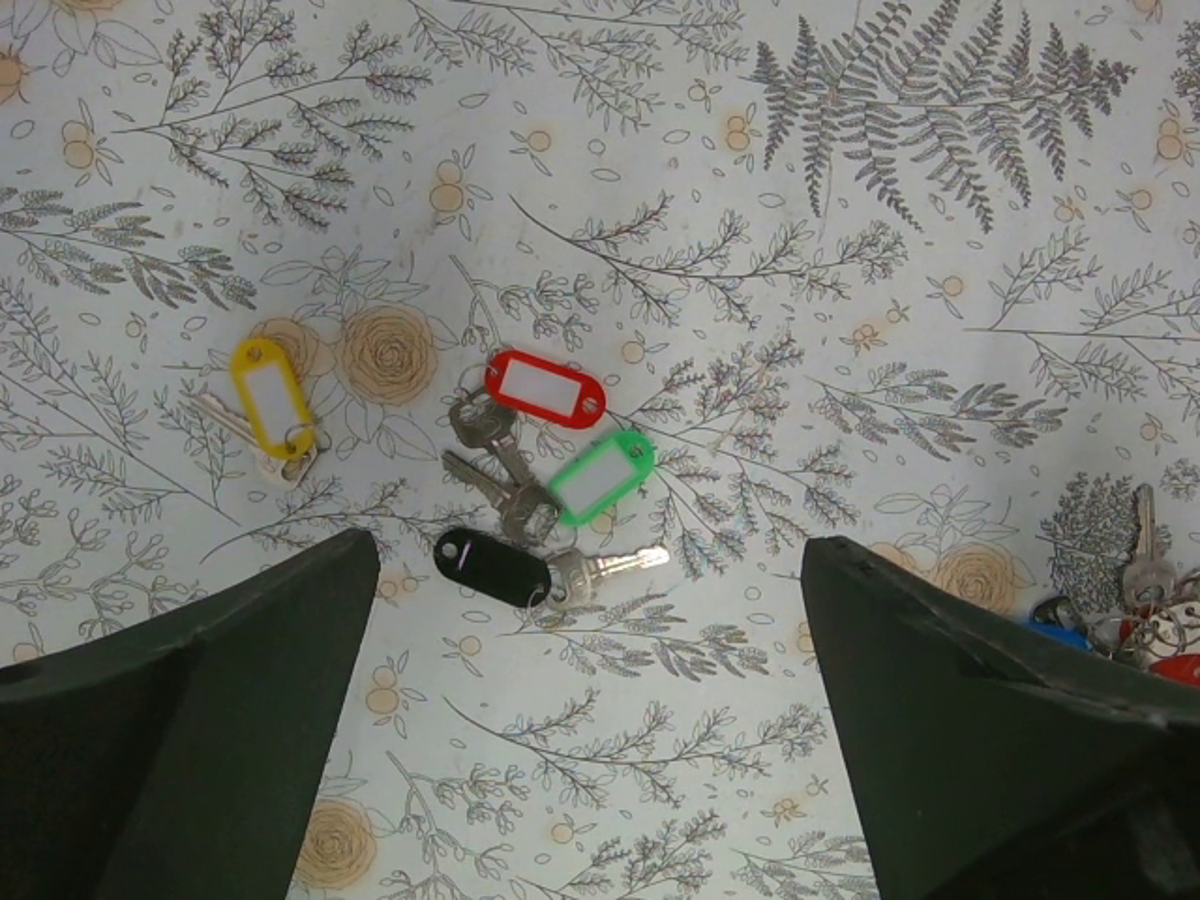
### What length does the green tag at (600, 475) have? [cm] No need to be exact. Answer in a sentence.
The maximum extent of the green tag at (600, 475) is roughly 4 cm.

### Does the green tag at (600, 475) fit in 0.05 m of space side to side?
yes

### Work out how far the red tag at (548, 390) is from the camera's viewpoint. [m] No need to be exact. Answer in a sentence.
In camera coordinates, the red tag at (548, 390) has a depth of 0.29 m.

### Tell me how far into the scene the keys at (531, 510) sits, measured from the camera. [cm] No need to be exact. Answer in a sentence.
The distance between the lens and the keys at (531, 510) is 29 cm.

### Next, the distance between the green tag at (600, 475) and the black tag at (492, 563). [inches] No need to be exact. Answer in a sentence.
Measured point to point, the green tag at (600, 475) and the black tag at (492, 563) are 2 in apart.

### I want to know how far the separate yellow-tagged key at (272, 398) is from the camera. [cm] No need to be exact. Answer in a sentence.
Measured from the camera, the separate yellow-tagged key at (272, 398) is 28 cm away.

